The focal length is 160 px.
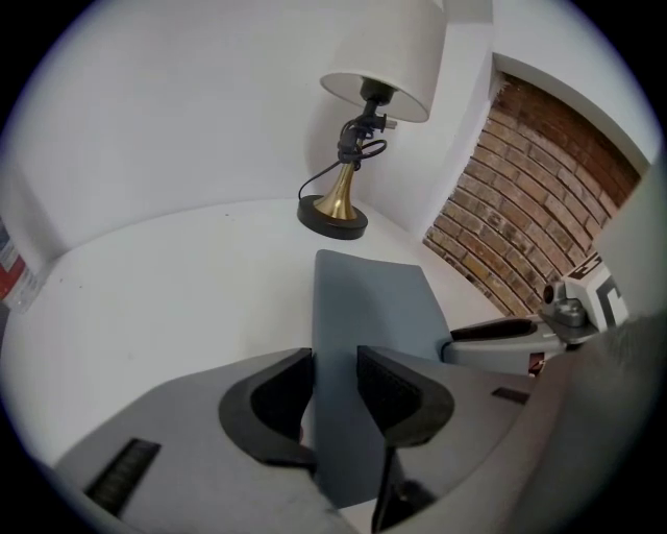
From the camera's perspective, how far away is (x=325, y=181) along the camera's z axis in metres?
0.353

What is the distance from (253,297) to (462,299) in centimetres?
31.9

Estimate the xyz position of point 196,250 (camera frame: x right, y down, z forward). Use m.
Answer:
(-0.164, -0.019, 0.149)

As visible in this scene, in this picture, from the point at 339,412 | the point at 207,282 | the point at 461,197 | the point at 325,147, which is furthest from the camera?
the point at 461,197

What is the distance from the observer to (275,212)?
26.2 centimetres

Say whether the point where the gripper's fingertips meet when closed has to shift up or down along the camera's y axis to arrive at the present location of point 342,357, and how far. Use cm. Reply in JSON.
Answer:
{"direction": "down", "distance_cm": 2.1}

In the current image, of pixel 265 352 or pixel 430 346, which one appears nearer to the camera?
pixel 265 352

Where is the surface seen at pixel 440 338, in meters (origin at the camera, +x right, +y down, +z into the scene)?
(0.113, 0.078, 0.144)

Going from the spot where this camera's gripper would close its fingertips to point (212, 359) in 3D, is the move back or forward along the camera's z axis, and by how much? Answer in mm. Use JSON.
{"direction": "back", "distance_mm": 24}

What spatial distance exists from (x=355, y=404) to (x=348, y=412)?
0.010 meters

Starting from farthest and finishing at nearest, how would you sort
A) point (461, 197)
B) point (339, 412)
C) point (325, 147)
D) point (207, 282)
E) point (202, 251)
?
point (461, 197)
point (325, 147)
point (202, 251)
point (207, 282)
point (339, 412)

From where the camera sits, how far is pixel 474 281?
0.512 m

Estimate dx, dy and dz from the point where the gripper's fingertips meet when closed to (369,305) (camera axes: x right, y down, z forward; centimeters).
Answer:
(2.5, -1.5, 4.1)

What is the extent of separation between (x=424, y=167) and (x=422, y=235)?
1.017 feet

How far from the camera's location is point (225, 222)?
0.203m

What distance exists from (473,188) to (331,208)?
1.884ft

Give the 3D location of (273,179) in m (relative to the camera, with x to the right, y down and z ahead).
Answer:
(-0.122, -0.170, 0.274)

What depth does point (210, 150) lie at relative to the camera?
0.551 feet

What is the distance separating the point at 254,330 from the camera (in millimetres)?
113

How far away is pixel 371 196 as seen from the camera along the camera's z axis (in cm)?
49.3

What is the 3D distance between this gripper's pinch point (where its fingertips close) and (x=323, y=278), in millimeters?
66

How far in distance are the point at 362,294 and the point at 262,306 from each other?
0.096 metres

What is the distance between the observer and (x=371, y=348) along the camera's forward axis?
0.337ft

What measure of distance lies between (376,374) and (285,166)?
0.344 metres

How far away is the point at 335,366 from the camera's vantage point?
0.112m

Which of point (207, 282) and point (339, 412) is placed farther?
point (207, 282)
